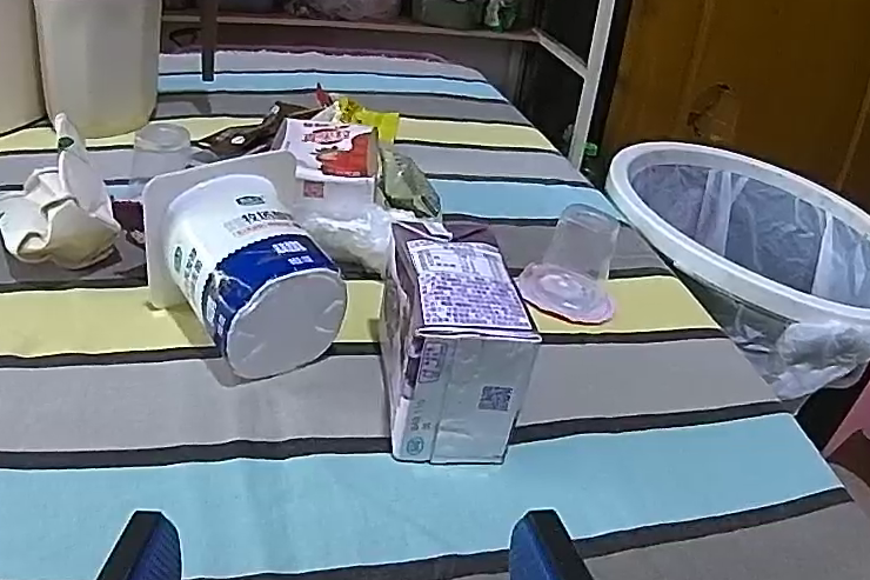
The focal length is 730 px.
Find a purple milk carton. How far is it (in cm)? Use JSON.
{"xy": [453, 339], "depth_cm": 20.2}
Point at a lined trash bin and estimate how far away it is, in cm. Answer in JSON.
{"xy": [769, 244], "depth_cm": 52.3}
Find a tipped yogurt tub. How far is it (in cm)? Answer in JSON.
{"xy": [253, 275], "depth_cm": 23.0}
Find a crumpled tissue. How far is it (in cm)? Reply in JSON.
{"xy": [53, 218], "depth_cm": 27.4}
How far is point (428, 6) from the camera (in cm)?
128.2
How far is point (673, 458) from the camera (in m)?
0.238
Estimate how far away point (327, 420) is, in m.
0.242
